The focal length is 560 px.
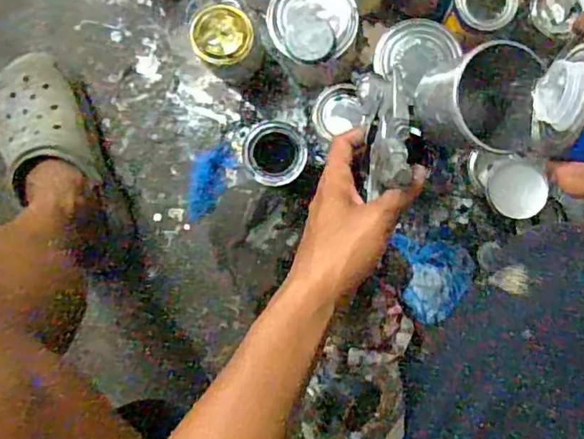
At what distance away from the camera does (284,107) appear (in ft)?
2.54

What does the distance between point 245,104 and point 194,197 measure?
145 millimetres

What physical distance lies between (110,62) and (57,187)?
0.22 meters

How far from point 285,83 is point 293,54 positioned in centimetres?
13.3

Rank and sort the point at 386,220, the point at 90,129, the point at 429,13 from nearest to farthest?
the point at 386,220
the point at 429,13
the point at 90,129

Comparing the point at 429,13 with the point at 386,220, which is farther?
the point at 429,13

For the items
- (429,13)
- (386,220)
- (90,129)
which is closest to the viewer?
(386,220)

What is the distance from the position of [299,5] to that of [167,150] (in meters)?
0.28

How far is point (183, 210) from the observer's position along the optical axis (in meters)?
0.80

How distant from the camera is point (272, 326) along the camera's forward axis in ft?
1.28

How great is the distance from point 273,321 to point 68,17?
65.3 cm

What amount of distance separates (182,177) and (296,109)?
18.1 cm

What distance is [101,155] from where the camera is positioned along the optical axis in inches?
31.24

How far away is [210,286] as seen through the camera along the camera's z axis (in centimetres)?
77.9

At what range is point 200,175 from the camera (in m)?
0.80

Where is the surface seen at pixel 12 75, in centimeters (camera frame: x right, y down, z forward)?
(-36.0, -19.3, 77.7)

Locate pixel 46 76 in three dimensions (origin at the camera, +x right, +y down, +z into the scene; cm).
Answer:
(-32.5, -19.7, 79.0)

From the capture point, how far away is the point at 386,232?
16.55 inches

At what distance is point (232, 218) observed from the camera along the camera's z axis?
78.4 cm

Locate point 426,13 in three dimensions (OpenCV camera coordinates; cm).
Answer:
(17.5, -26.6, 68.1)

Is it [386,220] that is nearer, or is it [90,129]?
[386,220]

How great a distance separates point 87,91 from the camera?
79.6cm
